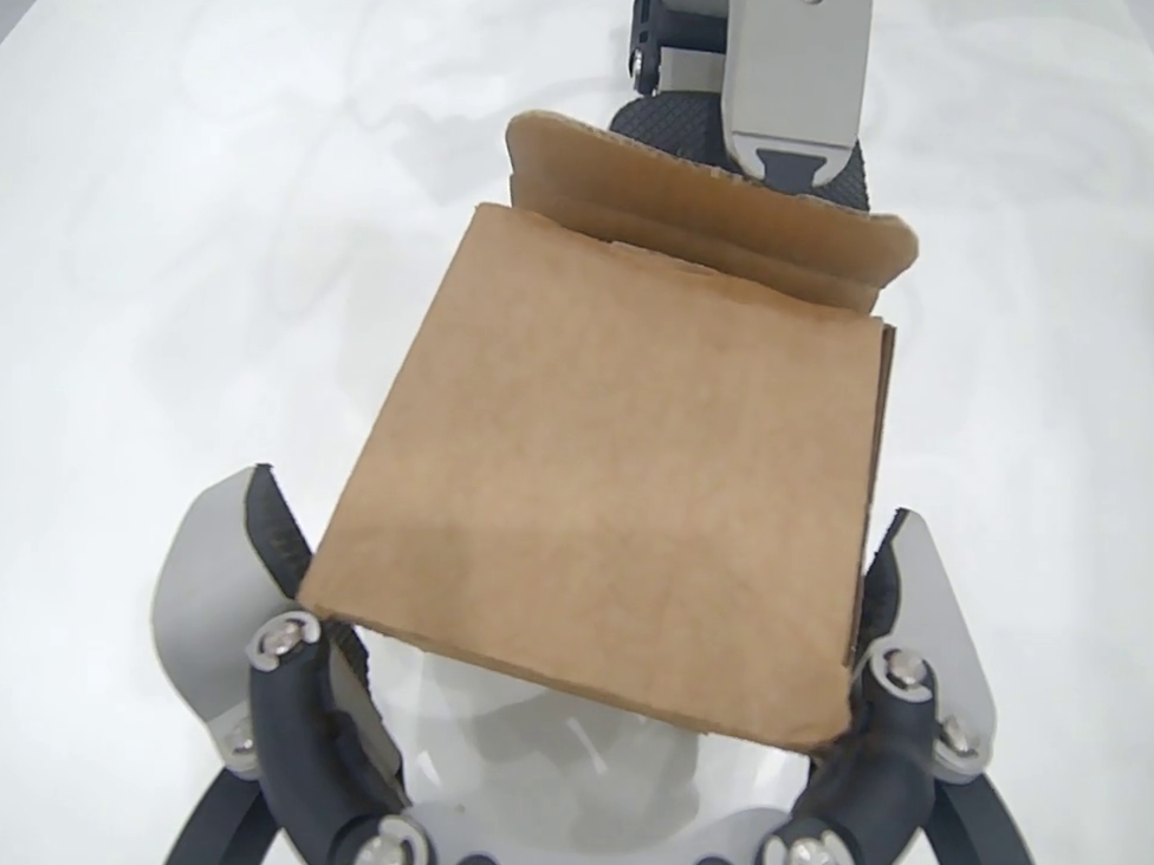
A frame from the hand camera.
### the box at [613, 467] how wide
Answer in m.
0.083

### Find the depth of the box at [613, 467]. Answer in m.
0.092

